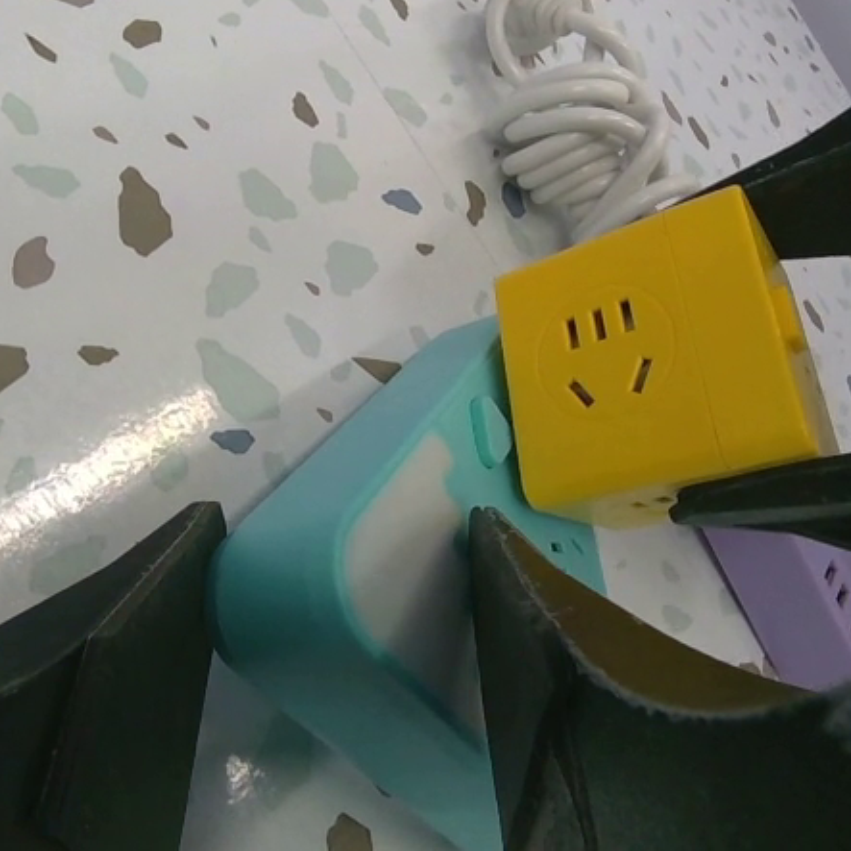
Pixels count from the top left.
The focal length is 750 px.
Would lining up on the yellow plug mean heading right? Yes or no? Yes
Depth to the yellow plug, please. About 15.2 cm
